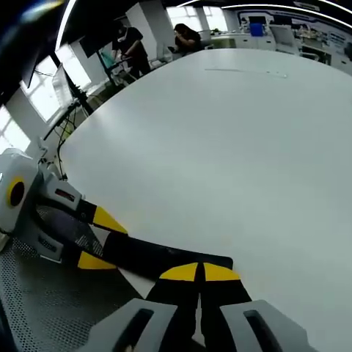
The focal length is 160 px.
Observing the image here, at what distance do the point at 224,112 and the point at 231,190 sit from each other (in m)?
0.170

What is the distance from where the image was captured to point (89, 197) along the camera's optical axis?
26.7cm

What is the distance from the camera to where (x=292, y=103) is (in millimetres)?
224

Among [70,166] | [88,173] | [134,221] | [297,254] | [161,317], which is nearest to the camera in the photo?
[161,317]

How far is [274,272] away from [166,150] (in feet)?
0.749

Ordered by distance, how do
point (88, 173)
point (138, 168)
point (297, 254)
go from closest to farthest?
1. point (297, 254)
2. point (138, 168)
3. point (88, 173)

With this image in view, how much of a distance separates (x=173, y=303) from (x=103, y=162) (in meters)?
0.319

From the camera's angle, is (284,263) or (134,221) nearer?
(284,263)

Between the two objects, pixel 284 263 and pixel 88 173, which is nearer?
pixel 284 263

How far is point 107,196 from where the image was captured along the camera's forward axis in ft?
0.808

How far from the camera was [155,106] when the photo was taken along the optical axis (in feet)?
1.283

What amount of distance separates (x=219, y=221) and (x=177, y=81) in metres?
0.509

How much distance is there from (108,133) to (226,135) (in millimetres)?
325

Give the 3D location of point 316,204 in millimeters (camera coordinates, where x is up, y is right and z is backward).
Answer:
(-29, 156, -118)

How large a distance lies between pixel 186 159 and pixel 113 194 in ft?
0.438

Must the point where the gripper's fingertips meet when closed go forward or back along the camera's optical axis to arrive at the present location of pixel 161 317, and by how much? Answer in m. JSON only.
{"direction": "back", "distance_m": 0.075}

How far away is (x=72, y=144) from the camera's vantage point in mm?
515

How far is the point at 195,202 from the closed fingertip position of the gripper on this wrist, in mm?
69

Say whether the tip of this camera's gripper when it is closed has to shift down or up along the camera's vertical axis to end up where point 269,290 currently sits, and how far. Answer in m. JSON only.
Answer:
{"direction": "down", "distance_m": 0.040}

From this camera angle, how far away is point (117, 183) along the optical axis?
255 mm

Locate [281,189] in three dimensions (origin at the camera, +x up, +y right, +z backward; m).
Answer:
(-0.014, 0.119, -0.146)

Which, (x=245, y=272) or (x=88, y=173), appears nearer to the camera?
(x=245, y=272)

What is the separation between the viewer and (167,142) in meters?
0.267

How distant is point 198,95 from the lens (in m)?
0.347

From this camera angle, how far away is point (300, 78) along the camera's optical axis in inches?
11.08

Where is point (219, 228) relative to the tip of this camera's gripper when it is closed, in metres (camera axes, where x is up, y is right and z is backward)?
(0.010, 0.016, -0.030)

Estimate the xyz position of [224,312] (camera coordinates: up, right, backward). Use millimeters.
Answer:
(-60, 19, -45)
